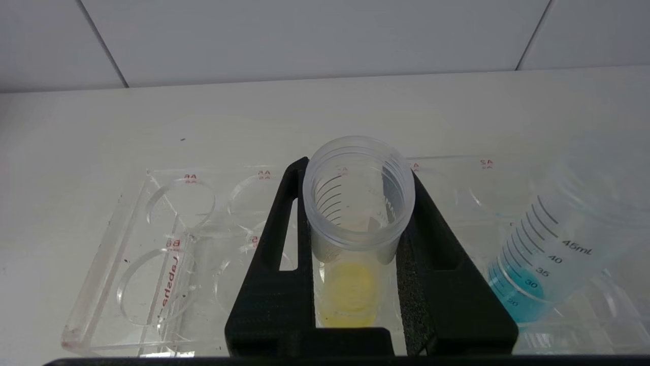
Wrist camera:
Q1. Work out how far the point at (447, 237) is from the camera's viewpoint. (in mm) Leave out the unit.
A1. 85

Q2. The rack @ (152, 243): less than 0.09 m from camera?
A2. No.

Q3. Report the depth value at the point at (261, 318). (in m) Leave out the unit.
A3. 0.07

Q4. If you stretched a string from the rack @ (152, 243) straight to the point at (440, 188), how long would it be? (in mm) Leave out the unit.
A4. 207

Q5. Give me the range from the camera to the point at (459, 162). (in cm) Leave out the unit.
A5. 26

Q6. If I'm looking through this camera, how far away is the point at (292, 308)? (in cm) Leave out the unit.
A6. 7

